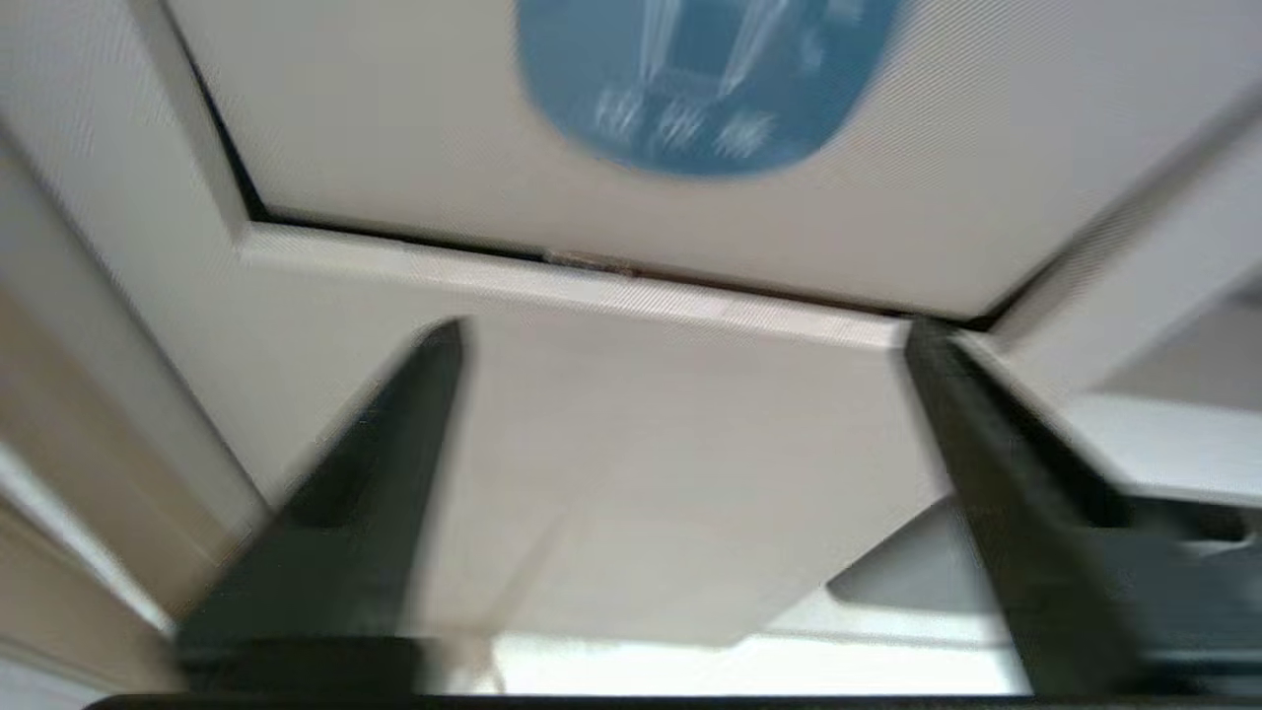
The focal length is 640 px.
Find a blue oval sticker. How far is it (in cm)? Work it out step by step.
Pixel: (690, 90)
Edges: (525, 88), (866, 88)
Size in the image = 866 - 525 = 341 px
Actual size ≈ 9.9 cm
Depth = focal length · actual size / size in the image = 640 · 9.9 / 341 = 18.6 cm
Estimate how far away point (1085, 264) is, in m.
0.231
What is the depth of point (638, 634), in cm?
68.0
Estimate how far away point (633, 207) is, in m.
0.229
